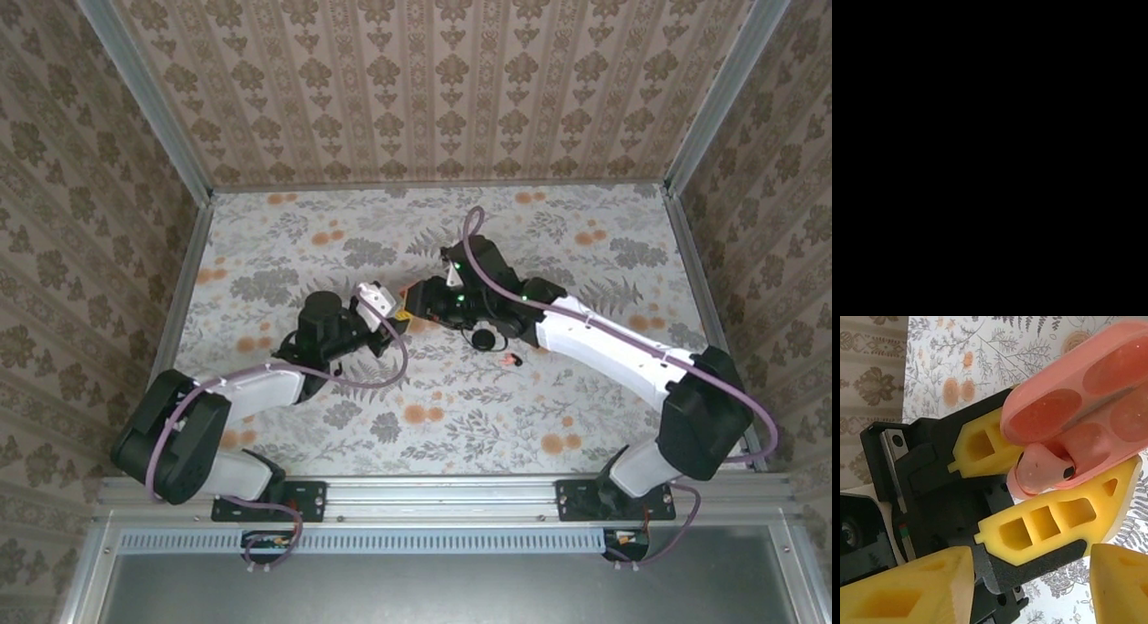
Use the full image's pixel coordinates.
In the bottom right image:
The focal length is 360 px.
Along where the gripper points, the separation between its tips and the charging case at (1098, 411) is 0.03 m.
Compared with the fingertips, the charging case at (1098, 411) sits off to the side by 0.02 m right.
